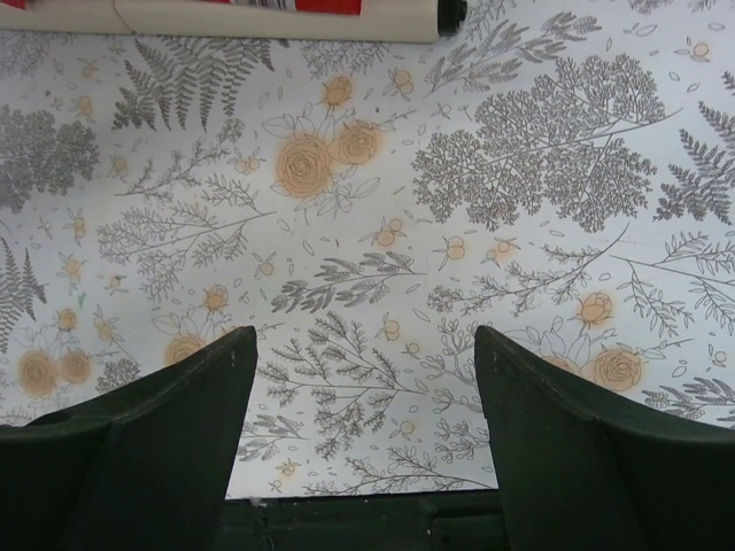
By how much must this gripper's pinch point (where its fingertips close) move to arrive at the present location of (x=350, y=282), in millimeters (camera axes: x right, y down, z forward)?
(-10, -17, 162)

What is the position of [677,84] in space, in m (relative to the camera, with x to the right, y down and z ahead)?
(0.181, -0.115, 0.262)

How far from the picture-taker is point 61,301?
369mm

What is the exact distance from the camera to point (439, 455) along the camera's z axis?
0.992 ft

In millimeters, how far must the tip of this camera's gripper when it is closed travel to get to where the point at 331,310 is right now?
168

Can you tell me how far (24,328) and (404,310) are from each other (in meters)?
0.325

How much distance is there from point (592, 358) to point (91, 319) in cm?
37.3

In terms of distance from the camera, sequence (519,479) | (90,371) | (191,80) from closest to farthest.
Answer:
(519,479) < (191,80) < (90,371)

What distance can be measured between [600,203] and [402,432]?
0.637ft

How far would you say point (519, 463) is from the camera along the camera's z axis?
10.6 cm

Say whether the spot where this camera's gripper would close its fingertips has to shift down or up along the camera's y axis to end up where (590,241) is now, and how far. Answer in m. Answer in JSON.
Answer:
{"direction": "up", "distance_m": 0.043}

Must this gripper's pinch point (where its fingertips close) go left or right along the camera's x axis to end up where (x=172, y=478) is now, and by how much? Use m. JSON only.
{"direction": "left", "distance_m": 0.037}

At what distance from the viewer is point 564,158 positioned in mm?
277

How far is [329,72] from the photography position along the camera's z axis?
309mm

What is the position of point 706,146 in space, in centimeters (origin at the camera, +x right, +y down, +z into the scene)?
(19.7, -7.8, 25.9)

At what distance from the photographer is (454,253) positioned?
11.61 inches

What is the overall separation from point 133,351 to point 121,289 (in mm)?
50

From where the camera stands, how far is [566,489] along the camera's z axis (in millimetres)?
80

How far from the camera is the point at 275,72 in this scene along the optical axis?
31.8 cm

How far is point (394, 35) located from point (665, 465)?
0.957 ft

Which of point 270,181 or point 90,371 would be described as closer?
point 270,181

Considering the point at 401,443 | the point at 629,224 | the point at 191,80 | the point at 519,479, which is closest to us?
the point at 519,479

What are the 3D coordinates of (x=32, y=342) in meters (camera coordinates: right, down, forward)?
(-0.283, 0.053, 0.377)

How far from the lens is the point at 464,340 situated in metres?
0.296

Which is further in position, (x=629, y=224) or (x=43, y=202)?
(x=43, y=202)

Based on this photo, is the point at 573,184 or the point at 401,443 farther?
the point at 401,443

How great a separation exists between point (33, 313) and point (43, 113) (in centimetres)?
16.6
